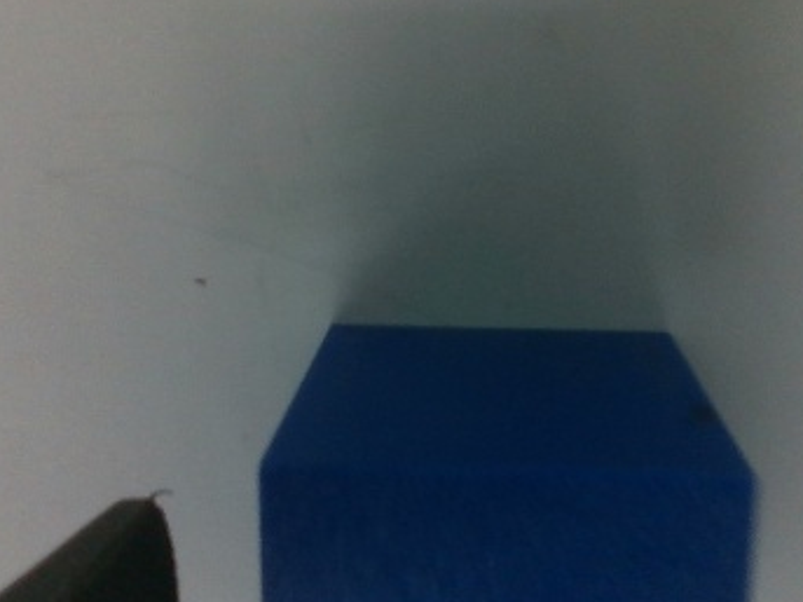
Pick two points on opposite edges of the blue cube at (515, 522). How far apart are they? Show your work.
Physical span ≈ 5.1 cm
Endpoints: (261, 522), (752, 522)
Span in the image = 752 − 261 = 491 px
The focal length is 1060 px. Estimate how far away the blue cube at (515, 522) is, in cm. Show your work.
Distance from the camera = focal length × physical span ÷ span in the image = 1060 × 5.1 ÷ 491 = 11.0 cm
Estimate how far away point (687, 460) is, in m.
0.115
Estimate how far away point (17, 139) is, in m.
0.152
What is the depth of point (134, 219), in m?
0.154
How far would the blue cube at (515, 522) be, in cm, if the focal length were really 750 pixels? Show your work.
Distance from the camera = focal length × physical span ÷ span in the image = 750 × 5.1 ÷ 491 = 7.8 cm
